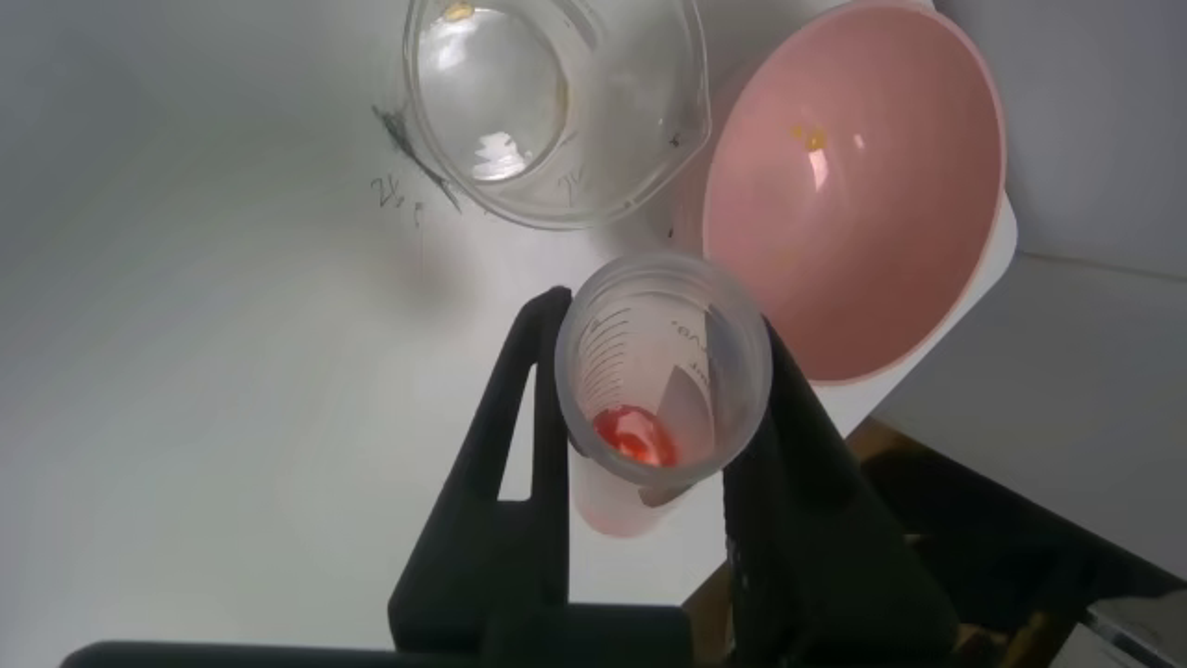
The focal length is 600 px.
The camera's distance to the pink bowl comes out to 0.298 m.
